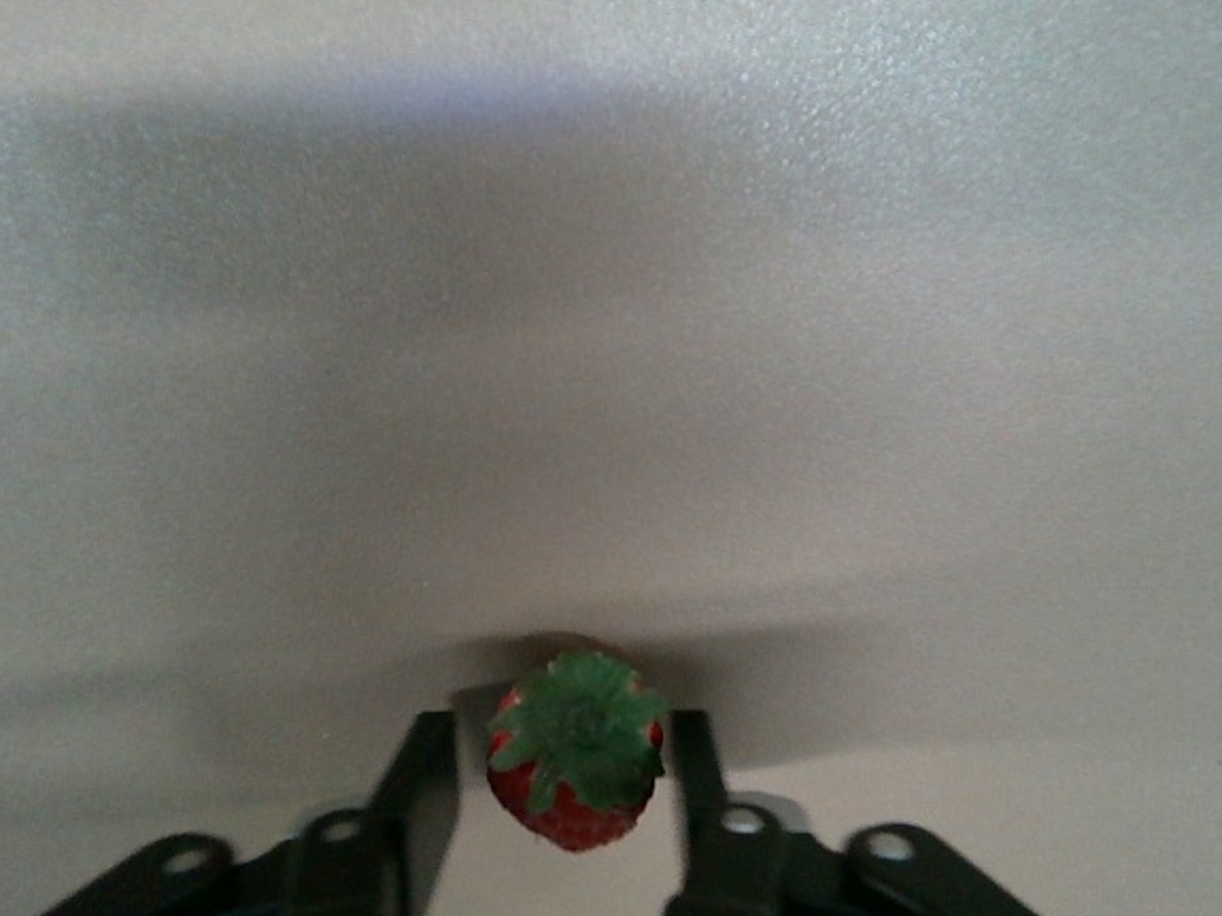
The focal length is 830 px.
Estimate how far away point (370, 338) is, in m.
0.131
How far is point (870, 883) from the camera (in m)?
0.102
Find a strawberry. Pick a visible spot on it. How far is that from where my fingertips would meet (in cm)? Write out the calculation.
Where the fingertips would meet: at (563, 753), depth ≈ 16.4 cm
Strawberry: at (576, 736), depth ≈ 13.5 cm
Forward = object depth - fingertip depth = 13.5 - 16.4 = -2.9 cm
Right of the fingertips ≈ 0.4 cm
Down from the fingertips ≈ -1.3 cm
Straight-line distance = √(forward² + right² + down²) = √((-2.9)² + 0.4² + (-1.3)²) = 3.2 cm
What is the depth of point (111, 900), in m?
0.100
